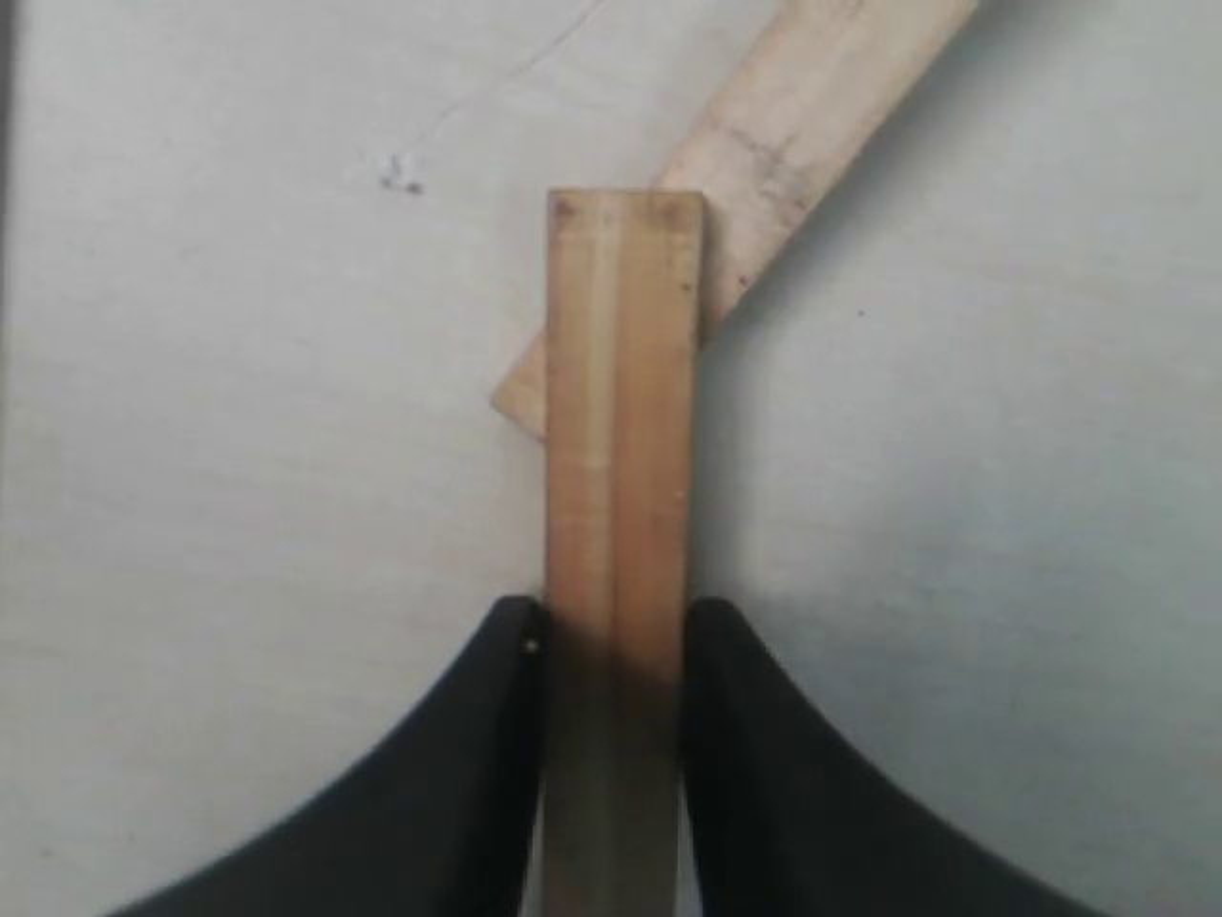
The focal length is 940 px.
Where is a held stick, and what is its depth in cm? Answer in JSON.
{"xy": [623, 440], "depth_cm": 10.8}
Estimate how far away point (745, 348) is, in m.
0.127
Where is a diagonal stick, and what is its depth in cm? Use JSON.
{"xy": [823, 98], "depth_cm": 10.9}
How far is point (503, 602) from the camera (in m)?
0.115
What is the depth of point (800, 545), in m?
0.131
